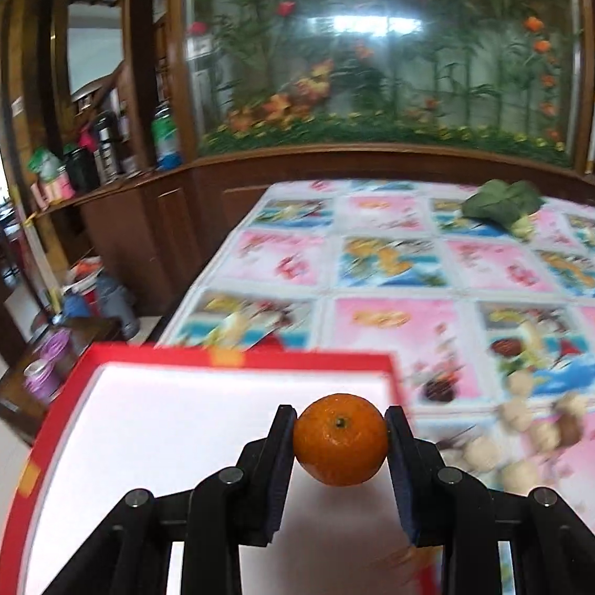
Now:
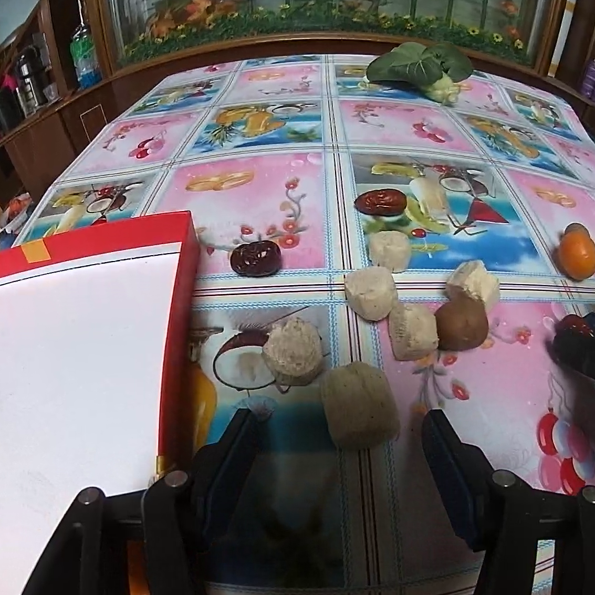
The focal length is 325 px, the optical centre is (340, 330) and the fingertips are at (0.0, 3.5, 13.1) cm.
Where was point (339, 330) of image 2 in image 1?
[500, 438]
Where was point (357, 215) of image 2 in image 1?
[492, 357]
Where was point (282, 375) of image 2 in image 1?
[479, 468]
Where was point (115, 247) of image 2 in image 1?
[317, 370]
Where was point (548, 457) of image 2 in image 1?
out of view
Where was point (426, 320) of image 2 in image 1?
[552, 432]
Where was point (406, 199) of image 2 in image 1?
[521, 344]
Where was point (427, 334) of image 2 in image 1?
[553, 440]
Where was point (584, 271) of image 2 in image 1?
out of view
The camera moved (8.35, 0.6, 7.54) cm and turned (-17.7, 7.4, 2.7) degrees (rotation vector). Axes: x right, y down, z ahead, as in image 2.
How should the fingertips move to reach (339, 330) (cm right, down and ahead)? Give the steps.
Match in image 1: (500, 438)
Lens distortion: too large to triangulate
Depth by eye ≈ 14.3 cm
Right of the camera = (x - centre x) * depth / focal length = (339 - 340) * 14.3 / 325 = 0.0 cm
Down from the camera = (y - centre y) * depth / focal length = (330 - 330) * 14.3 / 325 = 0.0 cm
From the fingertips = (right, down, depth) - fingertips = (0.0, 0.0, 14.3) - (0.0, 3.5, 13.1) = (0.0, -3.5, 1.2) cm
Between the fingers? no
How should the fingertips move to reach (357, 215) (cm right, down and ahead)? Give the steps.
Match in image 1: (492, 357)
Lens distortion: too large to triangulate
Depth by eye ≈ 18.5 cm
Right of the camera ≈ 1.0 cm
Down from the camera ≈ -6.8 cm
From the fingertips = (right, down, depth) - fingertips = (1.0, -6.8, 18.5) - (0.0, 3.5, 13.1) = (1.0, -10.3, 5.4) cm
Between the fingers? no
